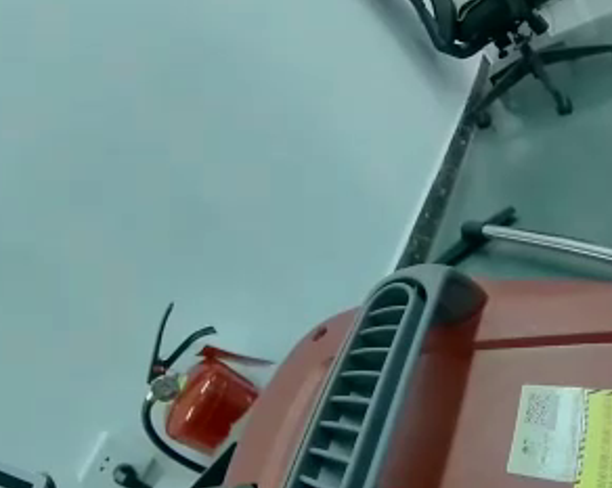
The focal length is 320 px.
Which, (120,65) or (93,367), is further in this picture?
(120,65)

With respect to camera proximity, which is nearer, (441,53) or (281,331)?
(281,331)

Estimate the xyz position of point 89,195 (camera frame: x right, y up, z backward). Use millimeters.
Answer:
(-350, 94, -474)

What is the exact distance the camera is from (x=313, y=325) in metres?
0.654

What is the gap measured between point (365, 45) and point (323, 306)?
90.9cm

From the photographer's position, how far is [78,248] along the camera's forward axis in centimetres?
44.6

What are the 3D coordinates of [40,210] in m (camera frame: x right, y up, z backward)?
(-0.410, 0.075, -0.426)

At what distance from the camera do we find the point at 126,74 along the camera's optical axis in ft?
1.839

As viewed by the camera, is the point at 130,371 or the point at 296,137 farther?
the point at 296,137

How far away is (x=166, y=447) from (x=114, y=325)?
8.15 inches

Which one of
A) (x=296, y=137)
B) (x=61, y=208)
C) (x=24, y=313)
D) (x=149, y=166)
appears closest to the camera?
(x=24, y=313)

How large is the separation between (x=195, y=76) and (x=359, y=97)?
0.486 m

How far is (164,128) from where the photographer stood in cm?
57.8

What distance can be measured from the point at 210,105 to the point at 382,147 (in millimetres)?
506

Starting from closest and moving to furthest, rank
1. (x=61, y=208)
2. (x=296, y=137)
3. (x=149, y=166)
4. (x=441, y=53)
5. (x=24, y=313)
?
(x=24, y=313)
(x=61, y=208)
(x=149, y=166)
(x=296, y=137)
(x=441, y=53)

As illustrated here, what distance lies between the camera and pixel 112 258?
471mm

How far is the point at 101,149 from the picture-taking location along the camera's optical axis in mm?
503

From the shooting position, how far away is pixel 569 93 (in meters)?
1.002

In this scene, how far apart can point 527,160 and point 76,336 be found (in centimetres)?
126.1

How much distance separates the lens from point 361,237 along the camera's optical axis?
798mm

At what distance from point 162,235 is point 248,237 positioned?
163 millimetres

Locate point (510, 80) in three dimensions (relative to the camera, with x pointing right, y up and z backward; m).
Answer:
(0.838, 0.736, -1.202)

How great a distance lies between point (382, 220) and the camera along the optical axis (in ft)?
2.819
